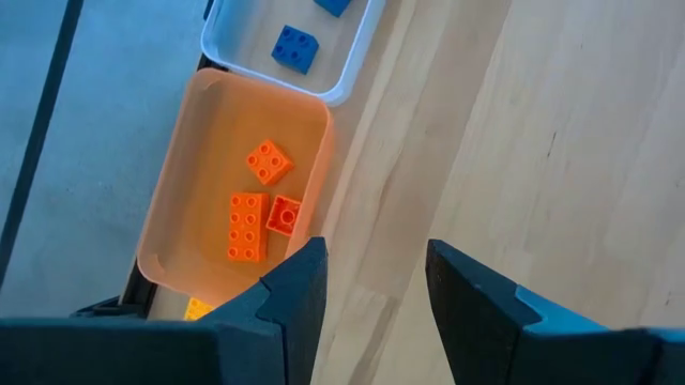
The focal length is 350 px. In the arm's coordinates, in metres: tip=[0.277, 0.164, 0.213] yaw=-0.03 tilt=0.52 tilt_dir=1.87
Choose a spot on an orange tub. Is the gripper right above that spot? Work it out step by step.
Orange tub: at (241, 111)
Where the gripper would land: (400, 250)
Offset right in the image: about -0.151 m
Offset up in the image: about 0.137 m
Image right, in the arm's axes = (cos(yaw), sin(yaw)) = (cos(-0.03), sin(-0.03)) = (1.000, -0.030)
Image up, in the arm's axes = (-sin(yaw), cos(yaw)) = (0.030, 1.000)
Move = offset right * image right + offset up * image up = -0.151 * (1.000, -0.030) + 0.137 * (0.030, 1.000) = (-0.147, 0.142) m
New position = tip + move = (0.277, 0.164) + (-0.147, 0.142) = (0.130, 0.306) m
Distance to move = sqrt((-0.147)^2 + 0.142^2) = 0.204 m
Lined up (within 0.02 m)? 0.204 >= 0.02, so no
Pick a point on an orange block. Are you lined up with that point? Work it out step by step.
Orange block: at (270, 164)
Where the gripper would land: (400, 250)
Offset right in the image: about -0.115 m
Offset up in the image: about 0.080 m
Image right, in the arm's axes = (cos(yaw), sin(yaw)) = (cos(-0.03), sin(-0.03)) = (1.000, -0.030)
Image up, in the arm's axes = (-sin(yaw), cos(yaw)) = (0.030, 1.000)
Move = offset right * image right + offset up * image up = -0.115 * (1.000, -0.030) + 0.080 * (0.030, 1.000) = (-0.113, 0.083) m
New position = tip + move = (0.277, 0.164) + (-0.113, 0.083) = (0.164, 0.247) m
Distance to move = sqrt((-0.113)^2 + 0.083^2) = 0.140 m
Lined up (within 0.02 m)? 0.140 >= 0.02, so no
